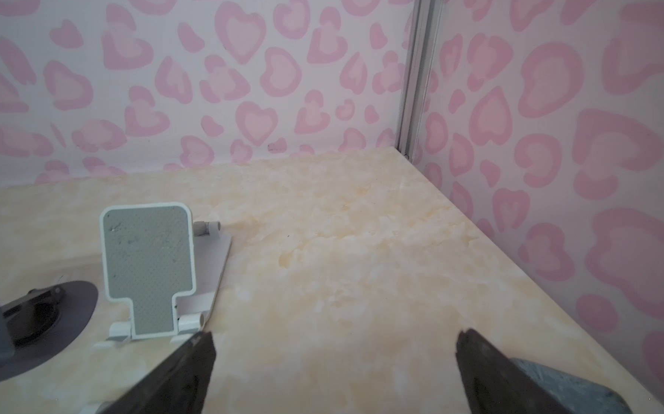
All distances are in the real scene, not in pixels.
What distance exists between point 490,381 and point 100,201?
474 mm

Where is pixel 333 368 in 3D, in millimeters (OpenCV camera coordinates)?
(2, 113, 189)

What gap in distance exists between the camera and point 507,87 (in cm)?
31.5

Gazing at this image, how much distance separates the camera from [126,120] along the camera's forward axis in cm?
40.9

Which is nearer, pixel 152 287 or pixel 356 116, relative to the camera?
pixel 152 287

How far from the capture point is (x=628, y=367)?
9.20 inches

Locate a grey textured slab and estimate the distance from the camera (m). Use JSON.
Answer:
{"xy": [558, 388], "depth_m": 0.148}

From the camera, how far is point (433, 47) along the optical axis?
42.6cm

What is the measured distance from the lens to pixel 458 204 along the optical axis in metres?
0.429

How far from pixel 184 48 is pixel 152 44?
4.2 cm

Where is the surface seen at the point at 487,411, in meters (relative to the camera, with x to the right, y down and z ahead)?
(0.049, 0.061, 0.080)

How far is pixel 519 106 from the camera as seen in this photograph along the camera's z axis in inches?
11.98

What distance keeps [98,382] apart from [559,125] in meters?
0.466

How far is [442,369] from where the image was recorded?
0.617 ft

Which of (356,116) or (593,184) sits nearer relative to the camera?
(593,184)

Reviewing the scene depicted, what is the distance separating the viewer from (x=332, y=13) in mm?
395

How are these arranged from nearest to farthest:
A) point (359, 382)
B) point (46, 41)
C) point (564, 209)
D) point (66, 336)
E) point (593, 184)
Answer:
point (359, 382), point (66, 336), point (593, 184), point (564, 209), point (46, 41)

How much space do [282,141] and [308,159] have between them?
6.9 centimetres
